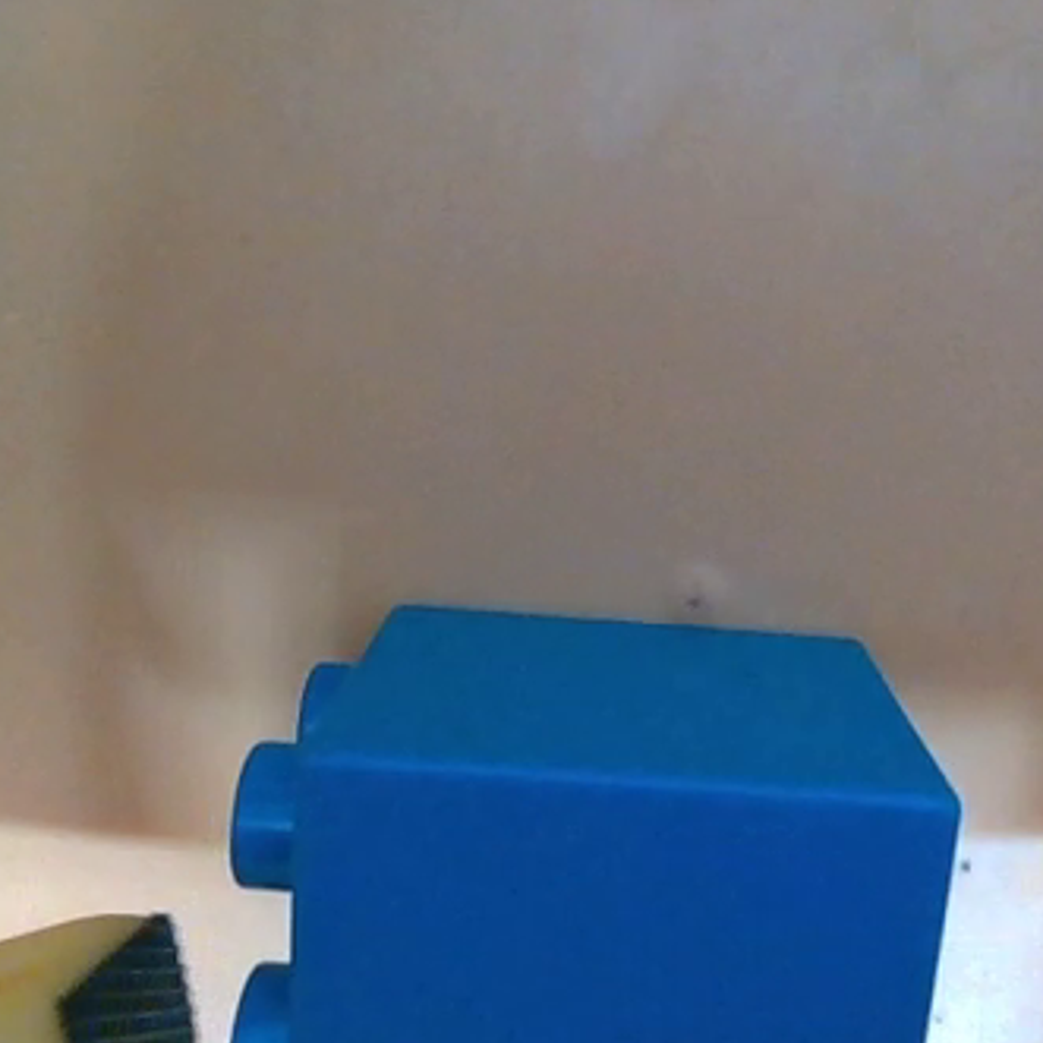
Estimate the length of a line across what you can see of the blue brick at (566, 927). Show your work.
Real size ≈ 3.8 cm
Opposite edges: (292, 908), (936, 954)
Apparent size = √((936 − 292)² + (954 − 908)²) = 646 px
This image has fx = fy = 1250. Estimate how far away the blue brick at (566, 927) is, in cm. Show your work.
Distance from the camera = focal length × real size ÷ apparent size = 1250 × 3.8 ÷ 646 = 7.4 cm
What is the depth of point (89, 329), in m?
0.096
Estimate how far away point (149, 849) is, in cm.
10.5
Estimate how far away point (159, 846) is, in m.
0.105
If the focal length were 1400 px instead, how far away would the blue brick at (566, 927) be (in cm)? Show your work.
Distance from the camera = focal length × real size ÷ apparent size = 1400 × 3.8 ÷ 646 = 8.2 cm
